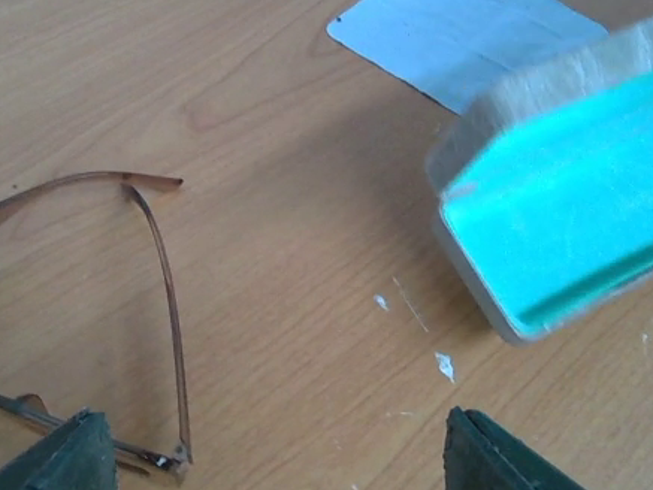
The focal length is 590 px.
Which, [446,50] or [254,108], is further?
[446,50]

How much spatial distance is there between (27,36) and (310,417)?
0.275 meters

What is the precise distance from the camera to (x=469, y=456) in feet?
0.282

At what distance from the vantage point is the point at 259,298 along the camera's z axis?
0.260m

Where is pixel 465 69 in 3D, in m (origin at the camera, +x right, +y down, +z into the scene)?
(0.083, -0.106, 0.359)

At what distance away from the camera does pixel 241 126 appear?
1.026 ft

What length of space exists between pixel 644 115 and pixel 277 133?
0.577 ft

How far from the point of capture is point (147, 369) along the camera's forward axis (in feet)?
0.772

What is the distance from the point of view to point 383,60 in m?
0.355

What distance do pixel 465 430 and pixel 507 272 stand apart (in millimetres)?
167

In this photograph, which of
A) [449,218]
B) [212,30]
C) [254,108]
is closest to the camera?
[449,218]

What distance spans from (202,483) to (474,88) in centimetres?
26.2

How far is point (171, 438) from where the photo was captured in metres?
0.222

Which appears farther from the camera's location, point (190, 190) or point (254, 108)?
point (254, 108)

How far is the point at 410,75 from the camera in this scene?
1.149ft

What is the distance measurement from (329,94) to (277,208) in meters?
0.086

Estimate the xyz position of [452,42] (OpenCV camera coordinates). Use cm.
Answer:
(7.8, -12.7, 37.1)

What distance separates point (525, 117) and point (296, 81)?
17.4cm

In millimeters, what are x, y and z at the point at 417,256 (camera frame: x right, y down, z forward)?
(43, 5, 283)

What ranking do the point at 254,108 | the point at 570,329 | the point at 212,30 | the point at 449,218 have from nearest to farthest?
1. the point at 449,218
2. the point at 570,329
3. the point at 254,108
4. the point at 212,30

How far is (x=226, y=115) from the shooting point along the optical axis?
1.035 ft

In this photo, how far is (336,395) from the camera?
0.242m

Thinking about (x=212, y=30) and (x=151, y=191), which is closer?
(x=151, y=191)
